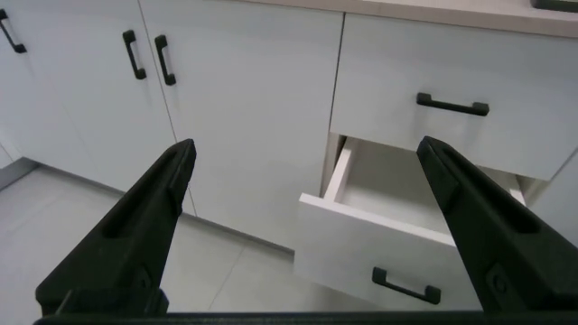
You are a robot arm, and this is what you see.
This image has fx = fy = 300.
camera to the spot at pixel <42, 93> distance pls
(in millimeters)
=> 813 millimeters.
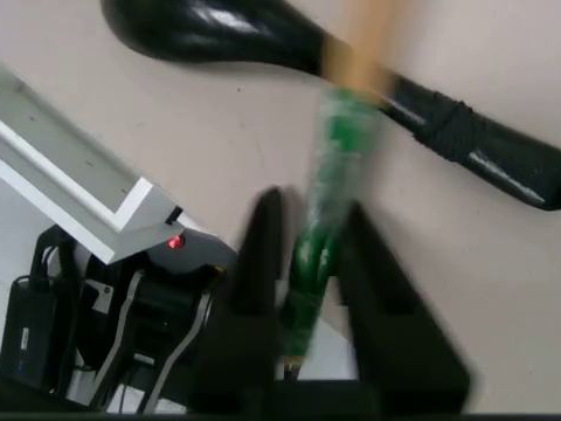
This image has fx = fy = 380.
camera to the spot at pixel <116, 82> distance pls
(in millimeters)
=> 140 millimeters.
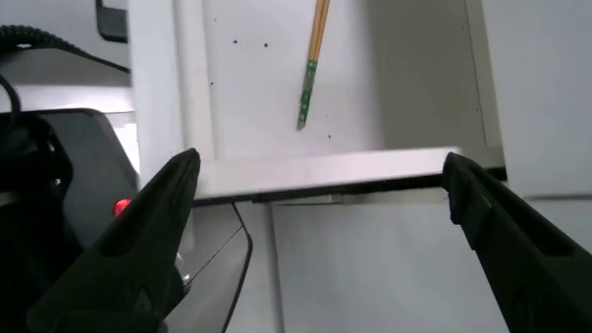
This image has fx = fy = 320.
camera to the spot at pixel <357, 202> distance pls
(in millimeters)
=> 352 millimeters.
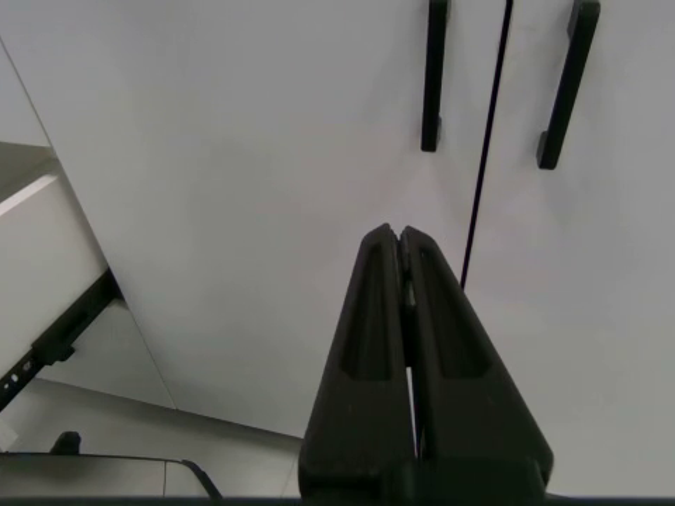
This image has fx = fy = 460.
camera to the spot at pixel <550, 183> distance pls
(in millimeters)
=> 332 millimeters.
